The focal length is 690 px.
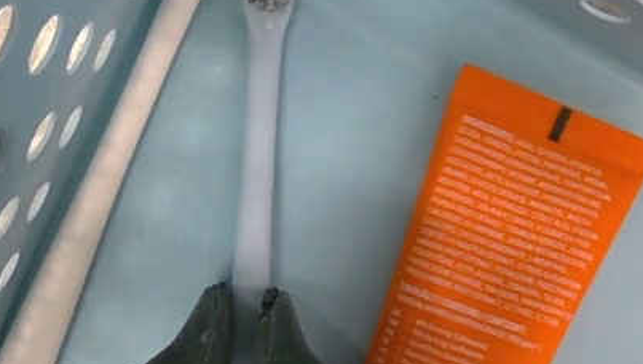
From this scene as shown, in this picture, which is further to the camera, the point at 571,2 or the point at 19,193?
the point at 571,2

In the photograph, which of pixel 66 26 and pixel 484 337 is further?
pixel 484 337

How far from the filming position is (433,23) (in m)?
0.14

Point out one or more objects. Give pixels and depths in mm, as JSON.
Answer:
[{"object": "toothbrush", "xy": [265, 109], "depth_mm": 141}, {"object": "beige brush", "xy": [114, 173], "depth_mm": 140}]

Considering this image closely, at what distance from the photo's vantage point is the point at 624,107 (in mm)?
152

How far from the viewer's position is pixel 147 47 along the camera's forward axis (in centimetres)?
13.5

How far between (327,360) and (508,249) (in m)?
0.05

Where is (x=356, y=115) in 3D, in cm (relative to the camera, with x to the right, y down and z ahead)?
(0.7, -1.4, 14.5)

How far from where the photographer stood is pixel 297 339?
0.11m

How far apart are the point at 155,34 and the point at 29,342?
0.233 feet

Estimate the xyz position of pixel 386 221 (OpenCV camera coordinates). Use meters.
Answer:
(0.014, 0.009, 0.150)

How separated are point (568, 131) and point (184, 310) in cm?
8.6

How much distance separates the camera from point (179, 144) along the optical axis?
142mm

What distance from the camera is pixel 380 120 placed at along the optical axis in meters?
0.15

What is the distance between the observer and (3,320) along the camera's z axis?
0.14 m

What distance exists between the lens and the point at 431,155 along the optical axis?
13.8 centimetres

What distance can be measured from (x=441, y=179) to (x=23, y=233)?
3.09 inches
